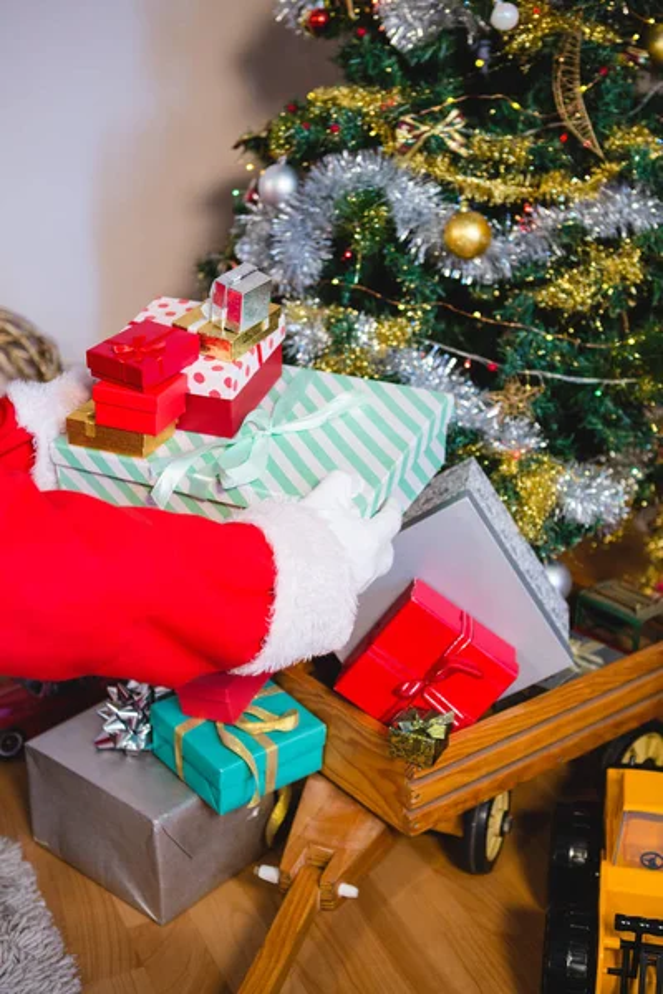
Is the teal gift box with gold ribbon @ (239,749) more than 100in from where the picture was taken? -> no
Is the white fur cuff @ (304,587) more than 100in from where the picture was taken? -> no
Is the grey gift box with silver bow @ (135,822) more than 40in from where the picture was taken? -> yes
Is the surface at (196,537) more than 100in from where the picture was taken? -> no
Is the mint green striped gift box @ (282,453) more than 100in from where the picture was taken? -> no
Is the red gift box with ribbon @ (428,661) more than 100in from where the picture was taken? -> no
